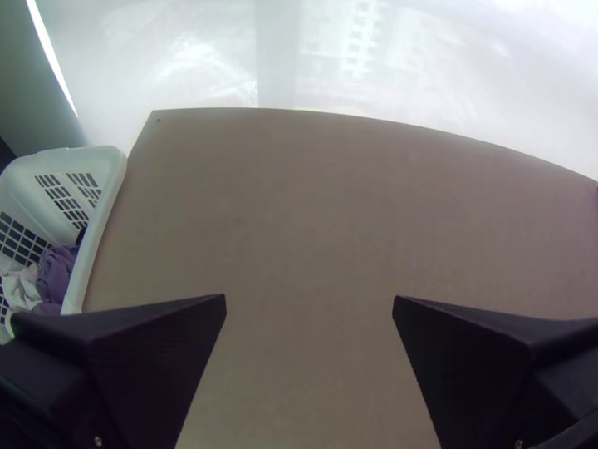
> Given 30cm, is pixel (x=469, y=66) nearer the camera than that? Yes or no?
No.
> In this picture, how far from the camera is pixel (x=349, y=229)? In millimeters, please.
I'd estimate 315mm.
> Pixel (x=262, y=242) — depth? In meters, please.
Somewhere near 0.303m.
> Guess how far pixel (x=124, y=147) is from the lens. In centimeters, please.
71.1cm or so.
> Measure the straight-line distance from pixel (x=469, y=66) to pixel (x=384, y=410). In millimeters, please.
Roughly 668mm.
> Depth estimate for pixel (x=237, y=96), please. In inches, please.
That's 23.7in.
